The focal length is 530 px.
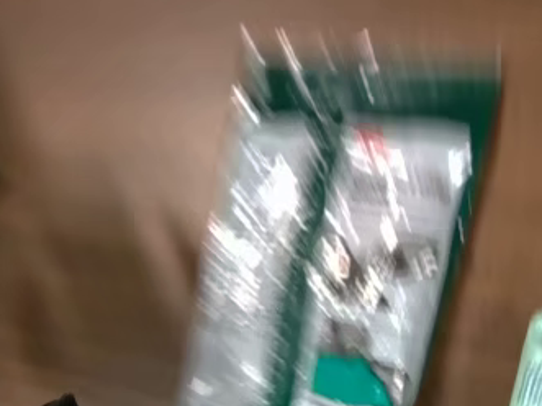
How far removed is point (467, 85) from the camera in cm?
26.2

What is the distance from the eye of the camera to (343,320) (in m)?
0.264

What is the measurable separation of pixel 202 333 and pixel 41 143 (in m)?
0.190

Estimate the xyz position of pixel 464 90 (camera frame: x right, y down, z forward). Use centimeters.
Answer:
(9.8, -5.7, 26.2)

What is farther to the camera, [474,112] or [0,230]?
[0,230]

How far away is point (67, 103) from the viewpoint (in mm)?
393

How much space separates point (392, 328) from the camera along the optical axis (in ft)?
0.826

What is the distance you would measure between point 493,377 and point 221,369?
0.475 feet

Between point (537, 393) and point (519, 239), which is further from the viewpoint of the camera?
point (519, 239)

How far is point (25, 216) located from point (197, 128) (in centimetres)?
14.9

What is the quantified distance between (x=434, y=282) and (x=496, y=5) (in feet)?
0.472

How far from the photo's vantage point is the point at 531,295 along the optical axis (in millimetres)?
230

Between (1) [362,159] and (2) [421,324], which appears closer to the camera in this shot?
(2) [421,324]

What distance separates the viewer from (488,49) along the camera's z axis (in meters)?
0.260

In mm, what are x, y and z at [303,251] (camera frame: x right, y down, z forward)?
(18, 26, 281)

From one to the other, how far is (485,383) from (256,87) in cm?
20.6

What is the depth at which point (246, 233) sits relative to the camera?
0.990 feet

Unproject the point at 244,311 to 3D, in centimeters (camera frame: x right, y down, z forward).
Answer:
(-1.3, 6.0, 29.3)

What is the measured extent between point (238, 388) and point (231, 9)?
227 millimetres

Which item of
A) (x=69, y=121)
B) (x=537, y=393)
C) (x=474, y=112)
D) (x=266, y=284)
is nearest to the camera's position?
(x=537, y=393)

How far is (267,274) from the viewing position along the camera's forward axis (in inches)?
11.36

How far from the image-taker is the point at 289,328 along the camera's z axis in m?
0.277

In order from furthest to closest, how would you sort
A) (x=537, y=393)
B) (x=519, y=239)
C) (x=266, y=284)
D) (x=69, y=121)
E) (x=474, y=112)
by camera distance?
(x=69, y=121) → (x=266, y=284) → (x=474, y=112) → (x=519, y=239) → (x=537, y=393)
